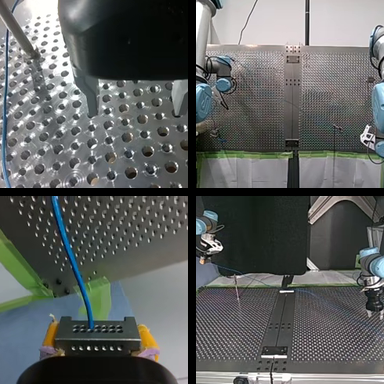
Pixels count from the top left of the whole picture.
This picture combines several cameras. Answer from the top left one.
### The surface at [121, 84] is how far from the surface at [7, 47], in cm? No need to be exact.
15 cm.

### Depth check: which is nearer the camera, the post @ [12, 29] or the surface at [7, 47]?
The post @ [12, 29].

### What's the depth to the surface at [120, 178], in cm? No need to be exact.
17 cm.

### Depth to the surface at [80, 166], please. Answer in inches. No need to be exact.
7 in.

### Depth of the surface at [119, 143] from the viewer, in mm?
183 mm.

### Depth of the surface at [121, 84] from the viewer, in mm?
220 mm.

